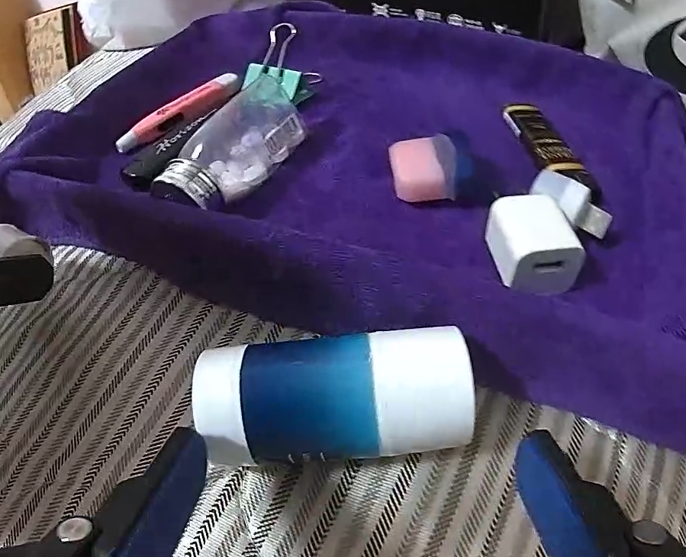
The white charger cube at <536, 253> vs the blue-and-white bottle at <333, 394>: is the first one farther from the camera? Yes
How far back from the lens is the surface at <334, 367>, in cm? About 12.0cm.
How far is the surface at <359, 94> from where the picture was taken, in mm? Around 268mm.
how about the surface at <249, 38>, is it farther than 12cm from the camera Yes
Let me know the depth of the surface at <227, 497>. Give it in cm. It's about 13.1cm away.
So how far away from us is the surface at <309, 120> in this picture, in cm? Somewhere near 25.3cm.
